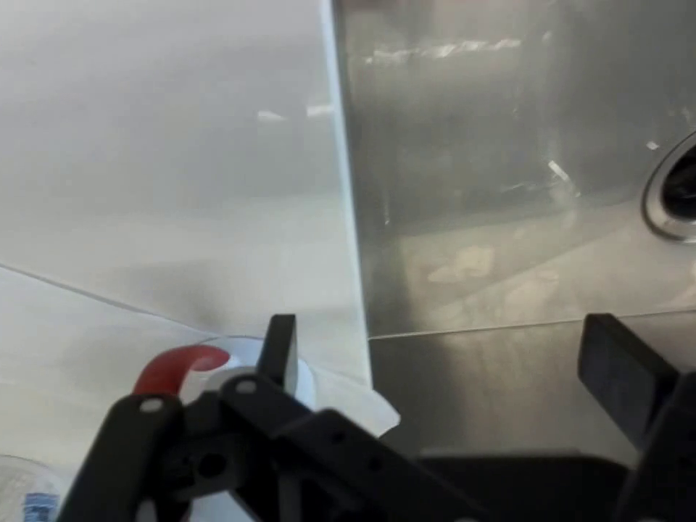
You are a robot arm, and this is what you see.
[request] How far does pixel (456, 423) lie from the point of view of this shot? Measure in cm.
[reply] 43.3 centimetres
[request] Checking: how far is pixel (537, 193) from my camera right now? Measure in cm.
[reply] 40.5 centimetres
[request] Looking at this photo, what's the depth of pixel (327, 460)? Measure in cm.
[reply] 8.5 centimetres
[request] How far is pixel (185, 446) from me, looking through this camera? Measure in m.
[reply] 0.107 metres
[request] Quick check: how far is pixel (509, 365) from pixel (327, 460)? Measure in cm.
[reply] 41.7 centimetres
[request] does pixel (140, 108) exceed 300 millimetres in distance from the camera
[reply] no
